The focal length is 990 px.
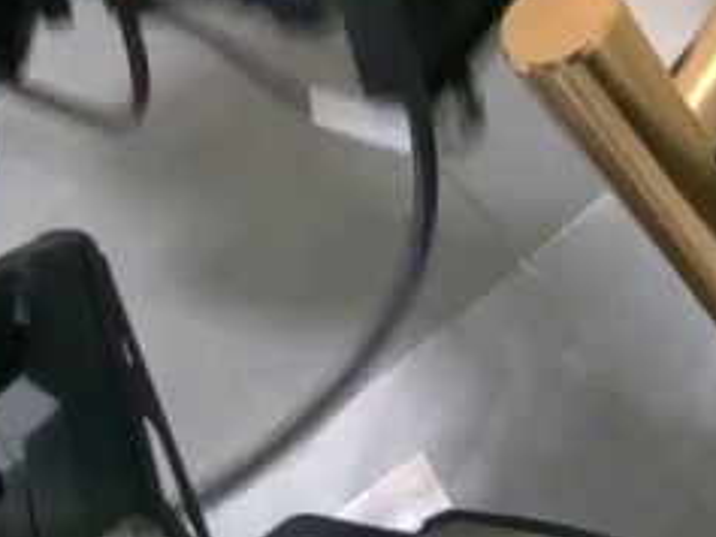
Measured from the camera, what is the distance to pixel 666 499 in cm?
76.0

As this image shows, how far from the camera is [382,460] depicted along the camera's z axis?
0.92 metres

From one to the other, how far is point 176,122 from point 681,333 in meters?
0.43

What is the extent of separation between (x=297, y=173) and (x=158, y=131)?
4.59 inches

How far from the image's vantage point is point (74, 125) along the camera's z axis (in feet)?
2.25

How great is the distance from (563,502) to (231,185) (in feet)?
1.18

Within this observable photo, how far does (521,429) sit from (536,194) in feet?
0.65

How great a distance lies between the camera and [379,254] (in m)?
0.84

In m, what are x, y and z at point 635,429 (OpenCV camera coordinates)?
(0.214, 0.123, 0.795)

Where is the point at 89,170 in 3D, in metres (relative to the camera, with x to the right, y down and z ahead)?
(-0.197, -0.072, 0.704)

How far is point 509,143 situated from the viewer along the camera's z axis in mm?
789

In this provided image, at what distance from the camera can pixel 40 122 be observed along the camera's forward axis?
2.228 feet

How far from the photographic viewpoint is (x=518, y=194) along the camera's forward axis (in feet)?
2.73

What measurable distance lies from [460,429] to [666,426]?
0.18 metres

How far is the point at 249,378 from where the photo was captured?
918mm

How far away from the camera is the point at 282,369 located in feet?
3.02

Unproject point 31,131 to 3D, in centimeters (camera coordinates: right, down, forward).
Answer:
(-23.0, -9.7, 67.0)

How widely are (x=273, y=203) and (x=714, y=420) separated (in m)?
0.37
